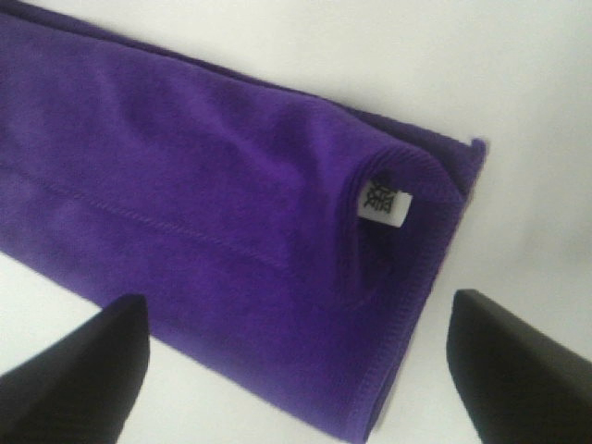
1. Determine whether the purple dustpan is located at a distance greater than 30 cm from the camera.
The camera can't see the purple dustpan from here.
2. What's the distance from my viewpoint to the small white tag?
Roughly 16.2 cm
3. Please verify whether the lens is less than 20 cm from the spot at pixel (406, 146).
Yes
